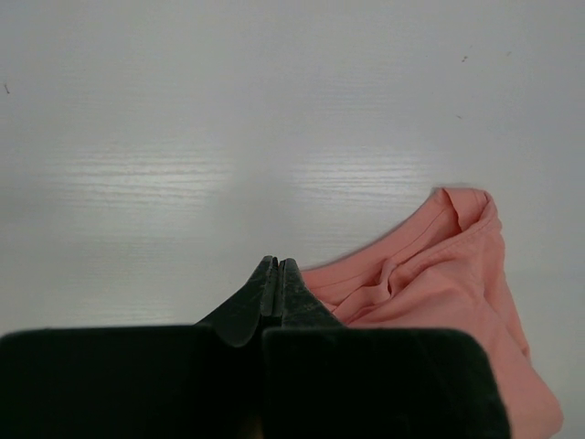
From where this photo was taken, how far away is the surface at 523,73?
32.4 cm
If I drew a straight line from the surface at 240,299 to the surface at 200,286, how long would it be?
20.4 cm
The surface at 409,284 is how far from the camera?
29.5 cm
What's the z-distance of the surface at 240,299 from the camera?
9.8 cm
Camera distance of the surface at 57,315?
27.2 cm
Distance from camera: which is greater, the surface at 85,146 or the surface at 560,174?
the surface at 560,174
